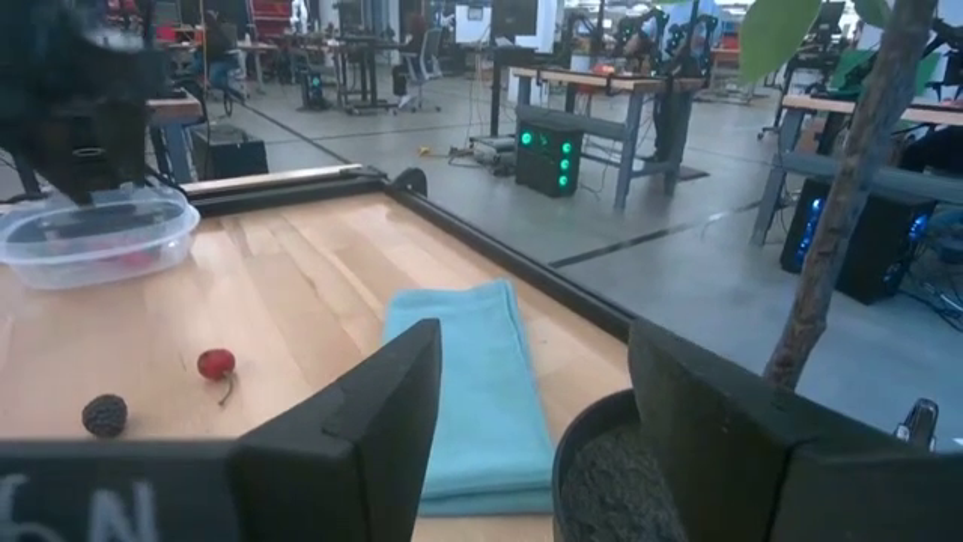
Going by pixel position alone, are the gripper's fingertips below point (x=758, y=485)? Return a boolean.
False
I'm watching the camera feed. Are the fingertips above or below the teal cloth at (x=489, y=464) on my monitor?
Above
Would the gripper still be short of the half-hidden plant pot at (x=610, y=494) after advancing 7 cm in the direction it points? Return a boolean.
False
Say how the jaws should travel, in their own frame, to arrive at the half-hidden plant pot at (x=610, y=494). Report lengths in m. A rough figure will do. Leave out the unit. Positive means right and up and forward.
[+0.04, -0.08, +0.04]
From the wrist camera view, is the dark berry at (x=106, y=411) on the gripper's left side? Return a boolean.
True
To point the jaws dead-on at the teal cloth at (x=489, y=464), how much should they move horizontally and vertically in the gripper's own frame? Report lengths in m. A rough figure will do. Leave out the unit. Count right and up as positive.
[-0.01, -0.15]
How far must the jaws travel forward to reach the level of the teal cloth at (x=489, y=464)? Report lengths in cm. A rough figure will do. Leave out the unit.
13
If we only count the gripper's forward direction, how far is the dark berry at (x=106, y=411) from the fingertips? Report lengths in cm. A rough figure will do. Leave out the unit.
16
